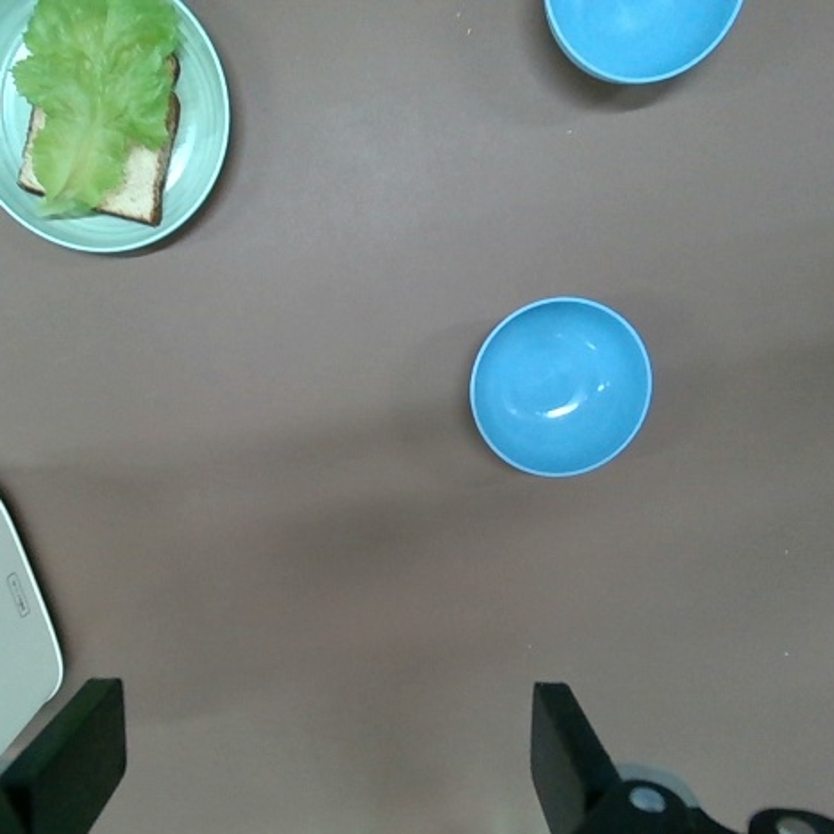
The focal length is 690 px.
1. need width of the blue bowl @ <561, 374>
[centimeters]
~13.3 centimeters.
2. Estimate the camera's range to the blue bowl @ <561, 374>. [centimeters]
~54.8 centimeters.
